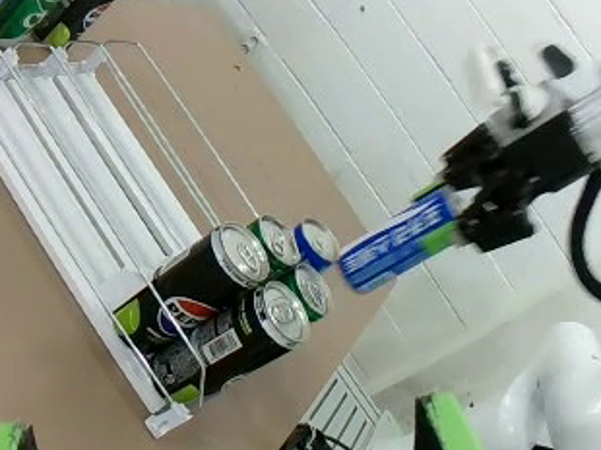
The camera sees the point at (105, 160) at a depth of 27.7 inches.
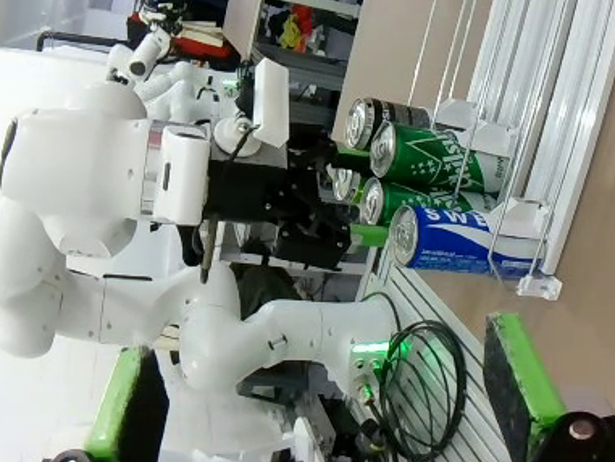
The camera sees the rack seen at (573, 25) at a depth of 18.7 inches.
